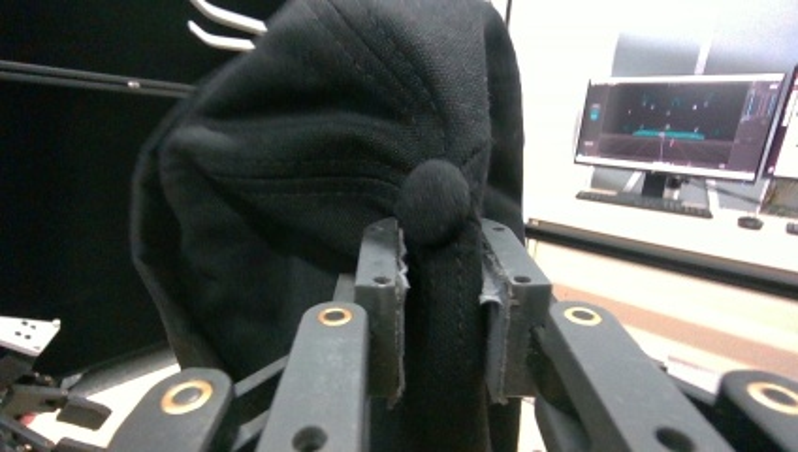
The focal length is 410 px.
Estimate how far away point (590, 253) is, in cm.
114.7
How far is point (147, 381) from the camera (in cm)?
54.0
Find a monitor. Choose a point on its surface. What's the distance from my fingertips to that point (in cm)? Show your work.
Where the fingertips would meet: pixel (430, 257), depth: about 11.2 cm
Monitor: pixel (682, 127), depth: about 145.3 cm
Forward = object depth - fingertip depth = 145.3 - 11.2 = 134.1 cm
Right of the fingertips: about 101.3 cm
Down from the fingertips: about -36.7 cm
Straight-line distance = sqrt(forward^2 + right^2 + down^2) = sqrt(134.1^2 + 101.3^2 + (-36.7)^2) = 172.0 cm
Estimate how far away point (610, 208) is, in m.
1.448
